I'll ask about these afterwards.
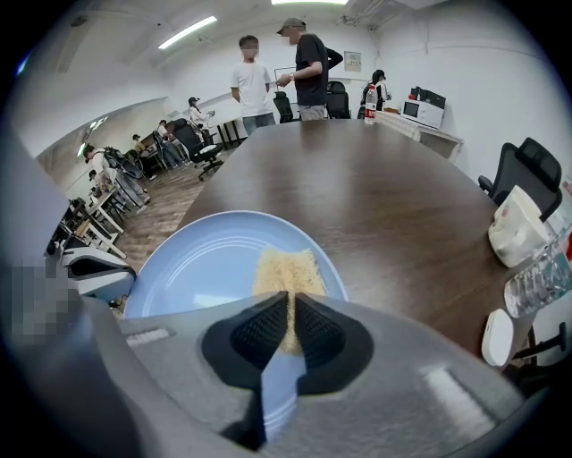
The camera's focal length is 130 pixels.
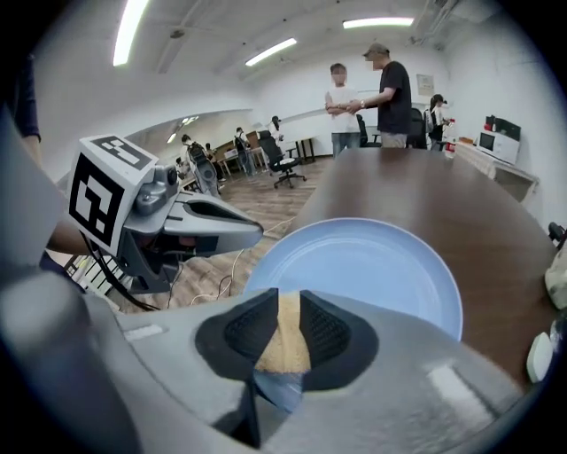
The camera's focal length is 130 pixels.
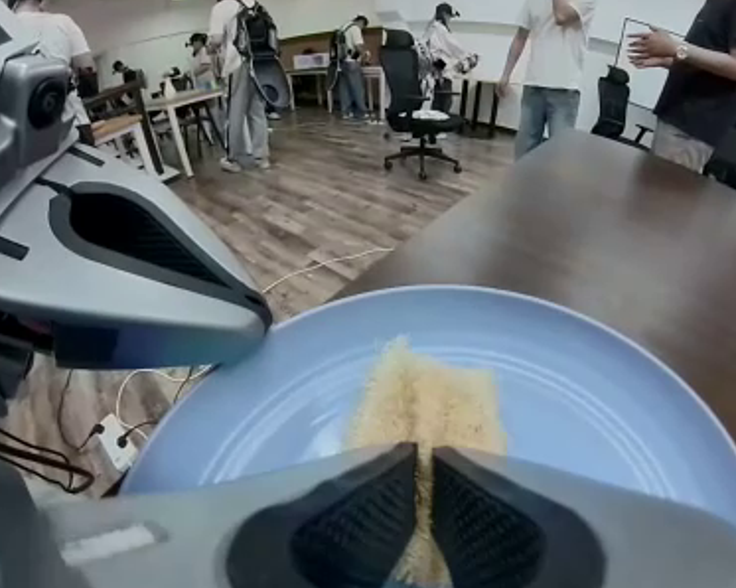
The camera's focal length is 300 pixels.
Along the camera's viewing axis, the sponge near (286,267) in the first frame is 12.8cm out.
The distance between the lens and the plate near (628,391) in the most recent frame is 11.0cm.
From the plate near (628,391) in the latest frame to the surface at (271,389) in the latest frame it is 17.6cm.
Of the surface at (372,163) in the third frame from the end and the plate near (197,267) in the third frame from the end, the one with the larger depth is the surface at (372,163) in the third frame from the end.
